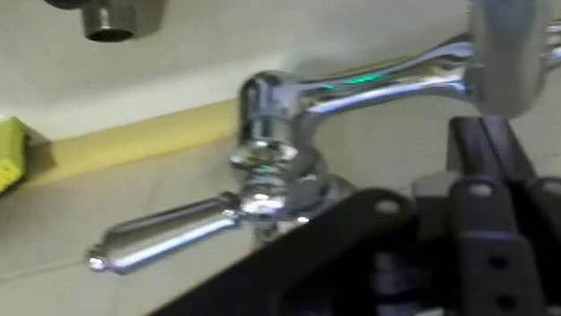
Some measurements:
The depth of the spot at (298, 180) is 26.9 cm.
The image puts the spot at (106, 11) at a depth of 45.2 cm.
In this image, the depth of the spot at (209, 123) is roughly 48.9 cm.
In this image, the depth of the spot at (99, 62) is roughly 51.4 cm.
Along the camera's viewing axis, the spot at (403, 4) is 46.1 cm out.
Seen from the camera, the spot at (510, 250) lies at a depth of 9.9 cm.
